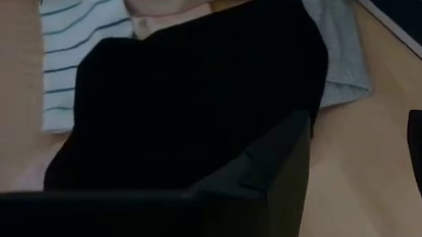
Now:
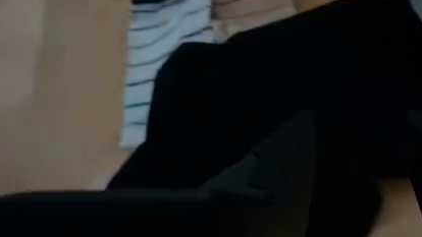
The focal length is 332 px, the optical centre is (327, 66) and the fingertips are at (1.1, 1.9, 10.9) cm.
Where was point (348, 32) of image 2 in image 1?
[256, 32]
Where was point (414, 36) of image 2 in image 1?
[306, 33]
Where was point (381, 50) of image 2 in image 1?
[282, 45]
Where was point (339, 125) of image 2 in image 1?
[253, 105]
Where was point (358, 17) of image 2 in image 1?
[263, 20]
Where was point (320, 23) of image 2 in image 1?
[234, 27]
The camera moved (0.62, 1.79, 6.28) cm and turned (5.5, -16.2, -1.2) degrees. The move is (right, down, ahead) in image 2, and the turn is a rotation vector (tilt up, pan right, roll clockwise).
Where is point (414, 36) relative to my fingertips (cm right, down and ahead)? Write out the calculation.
Same point in image 1: (306, 33)
Lens distortion: small
Without the rotation = (306, 33) rotated by (-5.5, 16.2, 1.2) degrees = (401, 65)
Shift in y = 65 - 36 = 29 px
Pixels from centre = 65 - 66 = -1 px
Depth = (focal length × move down - pixels from centre × move ahead) / shift = (332 × 1.79 - (-1) × 6.28) / 29 = (594.28 - (-6.28)) / 29 = 600.56 / 29 = 20.7 cm
Right of the camera = (x - centre x) × depth / focal length = (414 - 327) × 20.7 / 332 = 5.4 cm
Down from the camera = (y - centre y) × depth / focal length = (36 - 66) × 20.7 / 332 = -1.9 cm
From the fingertips = (right, down, depth) - fingertips = (5.4, -1.9, 20.7) - (1.1, 1.9, 10.9) = (4.3, -3.8, 9.8) cm
Between the fingers? no
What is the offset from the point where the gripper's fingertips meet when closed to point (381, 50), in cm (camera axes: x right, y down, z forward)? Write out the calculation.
Same point in image 1: (282, 45)
Lens distortion: small
Without the rotation = (282, 45) rotated by (-5.5, 16.2, 1.2) degrees = (377, 77)
Shift in y = 77 - 50 = 27 px
Pixels from centre = 77 - 66 = 11 px
Depth = (focal length × move down - pixels from centre × move ahead) / shift = (332 × 1.79 - 11 × 6.28) / 27 = (594.28 - 69.08) / 27 = 525.2 / 27 = 19.5 cm
Right of the camera = (x - centre x) × depth / focal length = (381 - 327) × 19.5 / 332 = 3.2 cm
Down from the camera = (y - centre y) × depth / focal length = (50 - 66) × 19.5 / 332 = -0.9 cm
From the fingertips = (right, down, depth) - fingertips = (3.2, -0.9, 19.5) - (1.1, 1.9, 10.9) = (2.1, -2.8, 8.6) cm
Between the fingers? no
